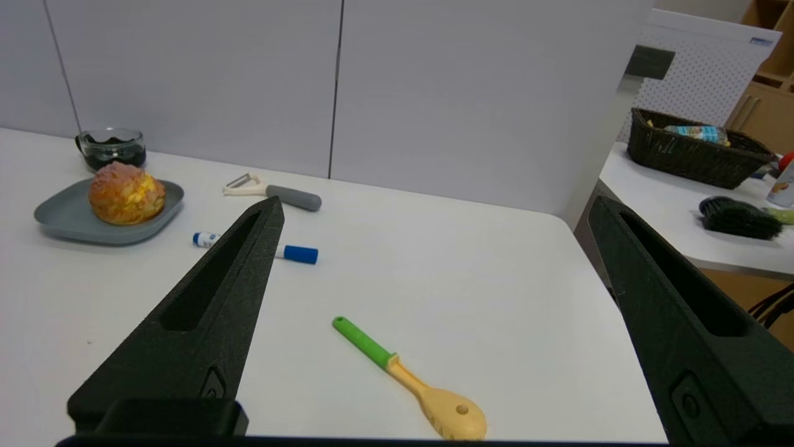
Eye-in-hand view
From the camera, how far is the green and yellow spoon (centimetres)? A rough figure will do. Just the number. 32
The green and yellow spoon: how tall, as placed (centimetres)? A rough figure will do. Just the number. 2
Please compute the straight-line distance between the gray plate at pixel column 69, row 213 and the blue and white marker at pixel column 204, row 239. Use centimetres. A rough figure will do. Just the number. 17
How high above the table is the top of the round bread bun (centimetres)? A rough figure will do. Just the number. 6
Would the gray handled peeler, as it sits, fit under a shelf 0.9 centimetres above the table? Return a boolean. false
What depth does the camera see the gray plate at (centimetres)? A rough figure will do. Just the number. 47
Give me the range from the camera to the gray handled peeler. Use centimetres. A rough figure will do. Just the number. 57
